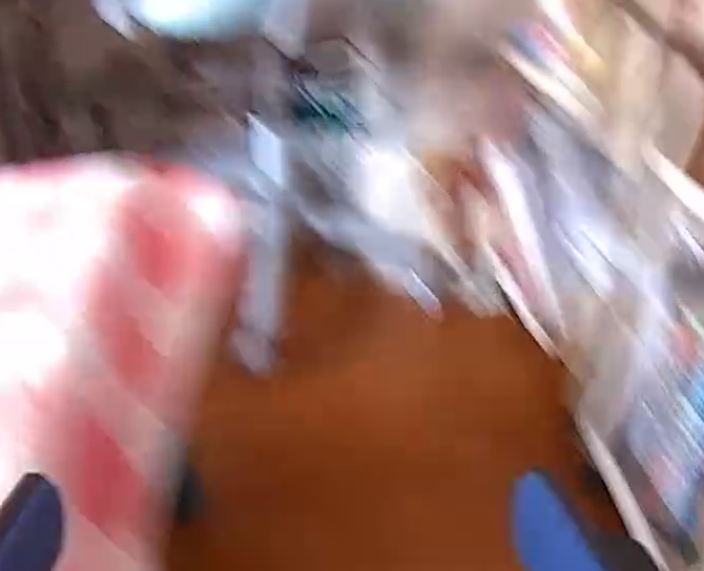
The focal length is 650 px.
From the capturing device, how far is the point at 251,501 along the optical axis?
720 millimetres

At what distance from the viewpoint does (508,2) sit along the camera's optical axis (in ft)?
2.74

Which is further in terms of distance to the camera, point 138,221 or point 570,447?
point 570,447

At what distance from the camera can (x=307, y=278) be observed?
3.649 feet

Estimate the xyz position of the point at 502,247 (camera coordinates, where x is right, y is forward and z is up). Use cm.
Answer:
(21.9, 92.0, 5.6)

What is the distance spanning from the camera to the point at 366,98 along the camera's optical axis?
129.1 centimetres

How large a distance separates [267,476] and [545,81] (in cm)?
58.2

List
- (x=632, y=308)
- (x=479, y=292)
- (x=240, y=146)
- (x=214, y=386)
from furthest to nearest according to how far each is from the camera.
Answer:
1. (x=240, y=146)
2. (x=479, y=292)
3. (x=214, y=386)
4. (x=632, y=308)

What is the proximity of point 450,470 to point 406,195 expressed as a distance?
0.45 metres

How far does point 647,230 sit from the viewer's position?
621mm

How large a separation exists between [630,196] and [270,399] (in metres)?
0.53

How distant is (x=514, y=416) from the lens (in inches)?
33.13

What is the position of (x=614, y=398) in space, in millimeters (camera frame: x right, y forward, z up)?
(300, 685, -124)

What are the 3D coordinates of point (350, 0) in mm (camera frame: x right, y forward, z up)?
(4, 680, 321)

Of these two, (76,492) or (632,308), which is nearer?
(76,492)

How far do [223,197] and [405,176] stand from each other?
514 millimetres

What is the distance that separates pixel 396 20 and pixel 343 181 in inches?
11.36

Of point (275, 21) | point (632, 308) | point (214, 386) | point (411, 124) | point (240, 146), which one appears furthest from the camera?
point (240, 146)

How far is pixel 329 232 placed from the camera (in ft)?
3.49

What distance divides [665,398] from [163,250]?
510mm

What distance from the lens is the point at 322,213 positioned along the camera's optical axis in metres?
1.05

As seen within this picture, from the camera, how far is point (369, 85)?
1256 millimetres
